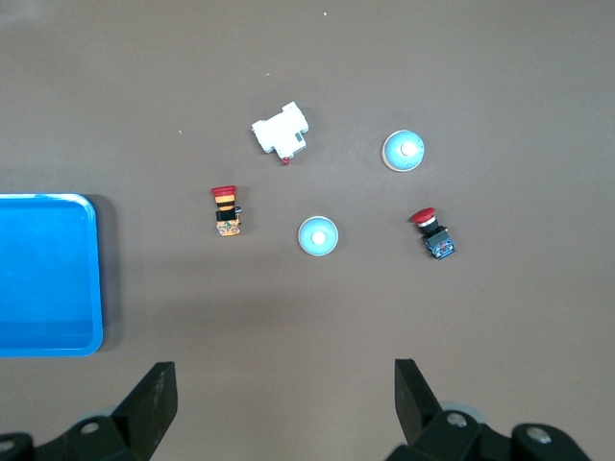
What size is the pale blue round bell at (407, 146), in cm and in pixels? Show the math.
Physical size ≈ 6.4 cm
Edge pixels: (387, 166), (418, 136)
Size in the image = √((418 − 387)² + (166 − 136)²) = 43 px
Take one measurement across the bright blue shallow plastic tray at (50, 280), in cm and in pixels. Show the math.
Physical size ≈ 26.0 cm
Edge pixels: (51, 194), (51, 355)
Size in the image = 355 − 194 = 161 px
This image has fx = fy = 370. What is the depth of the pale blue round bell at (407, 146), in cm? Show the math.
Depth = focal length × physical size / size in the image = 370 × 6.4 / 43 = 55.1 cm
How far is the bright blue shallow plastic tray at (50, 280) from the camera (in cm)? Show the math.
Depth = focal length × physical size / size in the image = 370 × 26.0 / 161 = 59.8 cm
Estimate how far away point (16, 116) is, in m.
0.591
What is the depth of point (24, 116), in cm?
59.1
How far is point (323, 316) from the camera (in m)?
0.616
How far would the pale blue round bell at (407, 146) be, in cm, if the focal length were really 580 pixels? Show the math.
Depth = focal length × physical size / size in the image = 580 × 6.4 / 43 = 86.3 cm
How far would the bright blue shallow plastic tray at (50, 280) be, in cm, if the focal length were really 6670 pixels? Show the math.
Depth = focal length × physical size / size in the image = 6670 × 26.0 / 161 = 1077.1 cm
